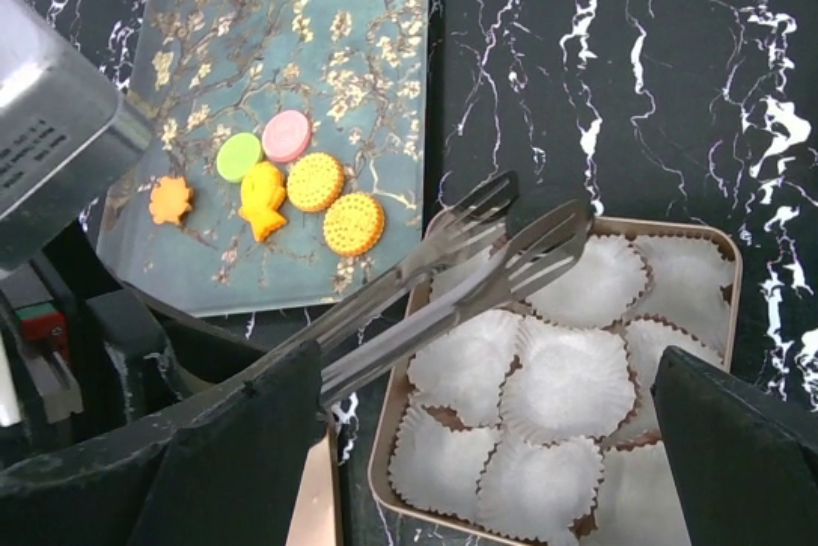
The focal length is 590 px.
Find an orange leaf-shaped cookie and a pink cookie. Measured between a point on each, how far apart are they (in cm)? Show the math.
Orange leaf-shaped cookie: at (172, 193), depth ≈ 49.4 cm
Pink cookie: at (286, 138), depth ≈ 48.1 cm
Gap in the image plane ≈ 11.0 cm
Depth gap = 49.4 - 48.1 = 1.3 cm
Straight-line distance = √(gap in the image plane² + depth gap²) = √(11.0² + 1.3²) = 11.1 cm
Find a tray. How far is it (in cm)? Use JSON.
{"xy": [286, 12], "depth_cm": 53.5}
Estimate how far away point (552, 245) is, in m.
0.274
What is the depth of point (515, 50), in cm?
45.5
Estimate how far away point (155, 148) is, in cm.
54.0
